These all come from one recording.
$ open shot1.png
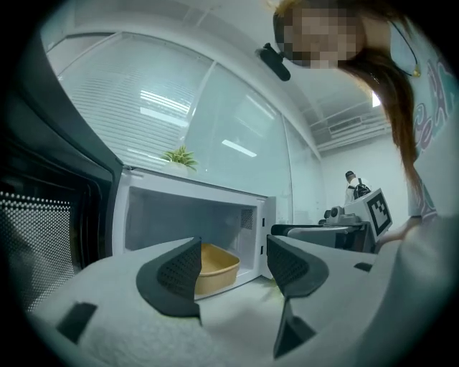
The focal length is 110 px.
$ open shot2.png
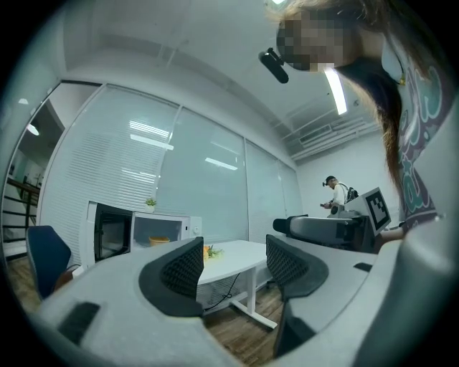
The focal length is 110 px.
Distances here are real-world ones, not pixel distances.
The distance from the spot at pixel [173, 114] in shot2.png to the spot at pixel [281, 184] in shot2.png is 218.1 cm.
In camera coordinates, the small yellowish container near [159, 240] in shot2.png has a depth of 49.3 cm.
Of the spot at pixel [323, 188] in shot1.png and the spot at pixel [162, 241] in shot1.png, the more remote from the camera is the spot at pixel [323, 188] in shot1.png.
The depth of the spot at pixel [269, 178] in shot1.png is 82.7 cm.
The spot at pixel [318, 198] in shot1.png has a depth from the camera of 167.1 cm.
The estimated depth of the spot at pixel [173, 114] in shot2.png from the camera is 105.6 cm.
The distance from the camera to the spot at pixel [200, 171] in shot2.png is 110.7 cm.
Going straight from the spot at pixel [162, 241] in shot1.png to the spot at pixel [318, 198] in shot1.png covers 228.7 cm.
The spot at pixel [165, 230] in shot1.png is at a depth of 35.2 cm.
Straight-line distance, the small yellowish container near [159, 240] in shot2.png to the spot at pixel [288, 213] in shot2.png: 221.6 cm.
